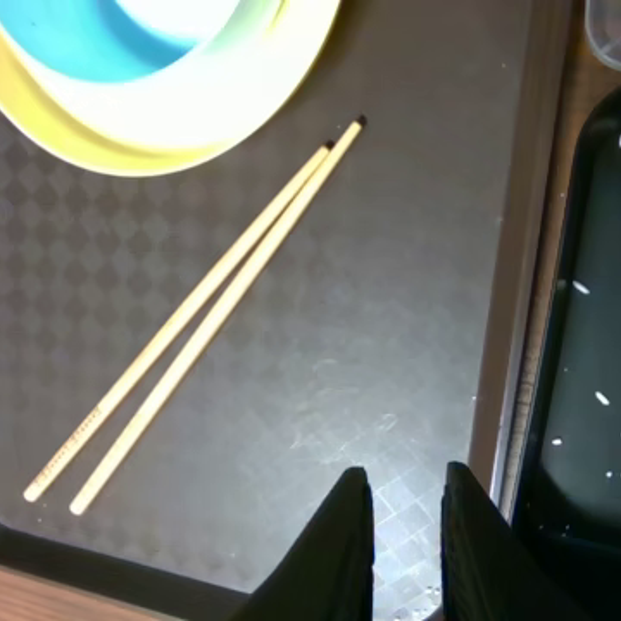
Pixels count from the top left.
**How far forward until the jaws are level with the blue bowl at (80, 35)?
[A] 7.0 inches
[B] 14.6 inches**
[A]

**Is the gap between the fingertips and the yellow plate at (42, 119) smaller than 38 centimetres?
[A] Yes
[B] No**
[A]

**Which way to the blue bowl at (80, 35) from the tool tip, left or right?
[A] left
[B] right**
[A]

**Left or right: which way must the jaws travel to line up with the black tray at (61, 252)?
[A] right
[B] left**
[B]

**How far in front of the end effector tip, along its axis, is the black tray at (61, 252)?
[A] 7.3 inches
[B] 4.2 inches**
[A]

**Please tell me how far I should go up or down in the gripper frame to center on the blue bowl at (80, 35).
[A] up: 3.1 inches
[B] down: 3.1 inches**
[A]

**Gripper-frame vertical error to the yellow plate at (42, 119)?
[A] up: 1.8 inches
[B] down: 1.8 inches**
[A]

